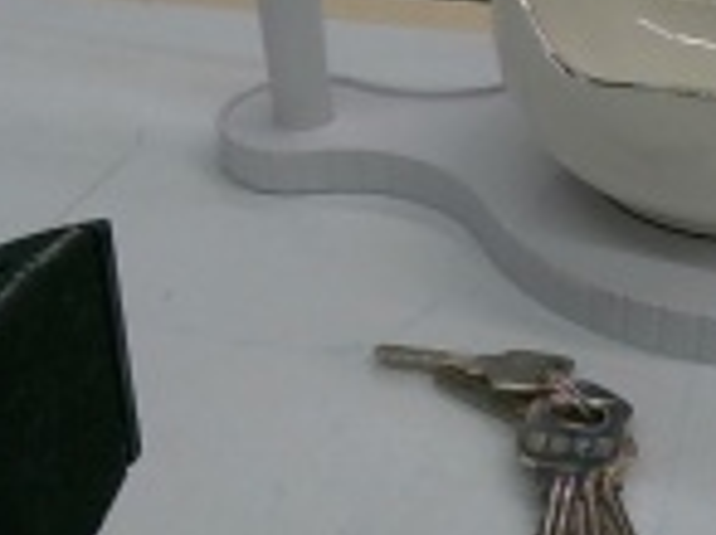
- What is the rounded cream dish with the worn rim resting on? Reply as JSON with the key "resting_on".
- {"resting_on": "a pale grey stand with a curved base"}
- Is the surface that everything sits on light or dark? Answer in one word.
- Light
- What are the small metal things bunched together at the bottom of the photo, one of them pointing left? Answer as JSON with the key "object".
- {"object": "keys"}
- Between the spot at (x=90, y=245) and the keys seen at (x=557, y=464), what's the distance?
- 16.3 cm
